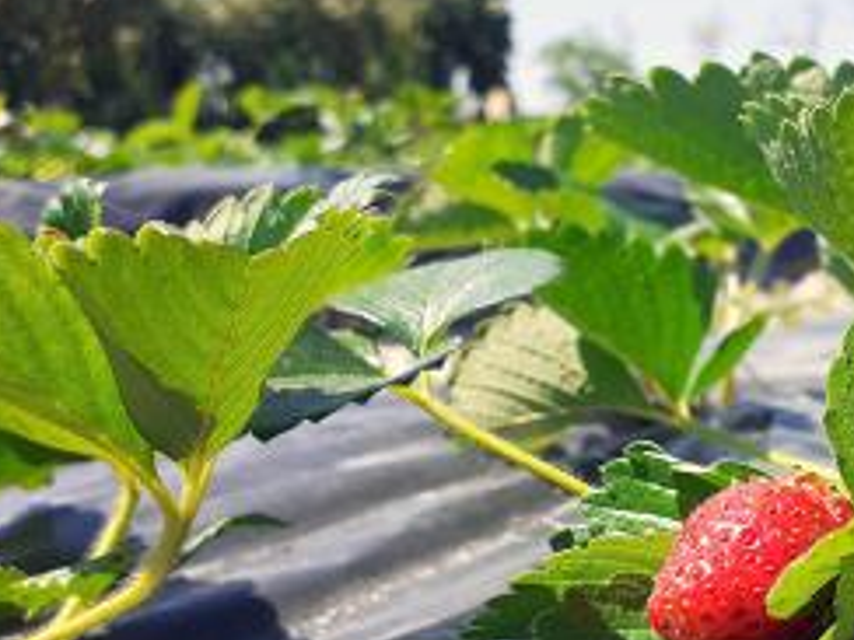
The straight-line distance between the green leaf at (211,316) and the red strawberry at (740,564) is 8 centimetres.
